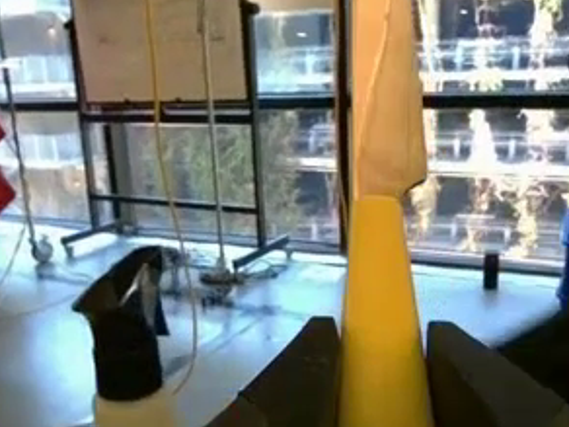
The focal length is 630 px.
The camera's distance to the spot at pixel (18, 110) is greater than its distance to the spot at pixel (197, 297) by 0.58 meters.
In this image, the depth of the spot at pixel (265, 289) is roughly 3.24 meters.
Along the camera's viewing axis, the spot at pixel (322, 41) is 3.17 meters out.
The camera sees the spot at pixel (57, 78) at a depth of 3.69 meters.
The vector from the spot at pixel (197, 297) to the spot at pixel (322, 41) has a length of 1.42 meters.
In this image, the depth of the spot at pixel (534, 244) is roughly 2.96 meters.
